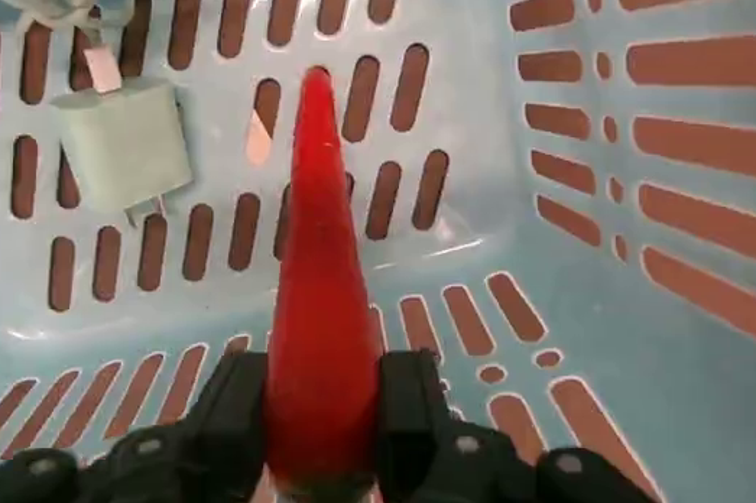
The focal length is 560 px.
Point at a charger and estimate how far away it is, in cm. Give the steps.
Location: (126, 148)
Endpoints: (95, 48), (145, 201)
Size in the image = sqrt((145 - 95)^2 + (201 - 48)^2) = 161 px
True size ≈ 6.2 cm
Distance = focal length * true size / size in the image = 560 * 6.2 / 161 = 21.6 cm
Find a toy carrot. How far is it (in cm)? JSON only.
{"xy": [320, 281], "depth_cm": 14.1}
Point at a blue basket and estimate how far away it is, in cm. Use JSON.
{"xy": [649, 208], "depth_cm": 16.1}
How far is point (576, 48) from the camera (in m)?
0.18
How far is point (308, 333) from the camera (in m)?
0.13
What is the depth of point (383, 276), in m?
0.26
